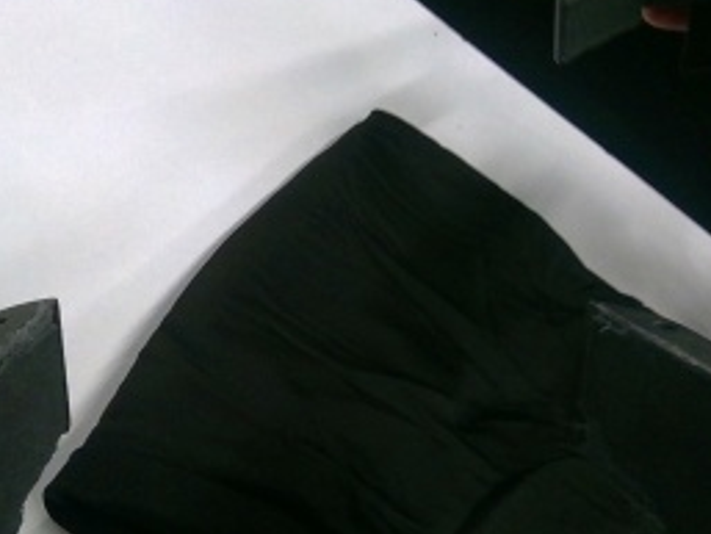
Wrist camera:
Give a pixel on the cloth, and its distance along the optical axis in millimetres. (399,374), 184 millimeters
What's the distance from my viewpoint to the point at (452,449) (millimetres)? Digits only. 177
